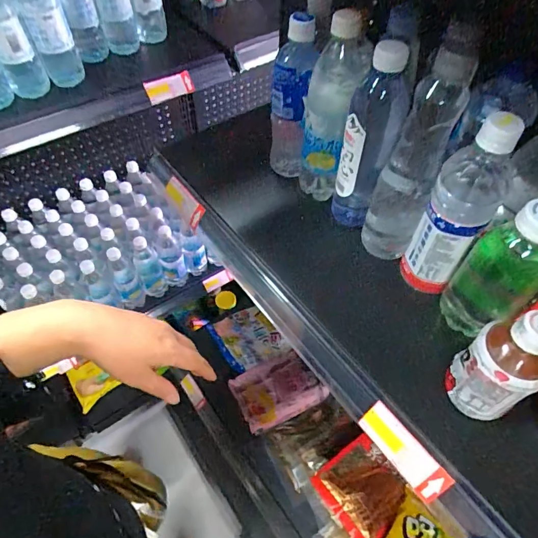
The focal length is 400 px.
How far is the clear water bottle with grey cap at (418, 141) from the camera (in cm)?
43.3
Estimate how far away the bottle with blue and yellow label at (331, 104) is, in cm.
49.9
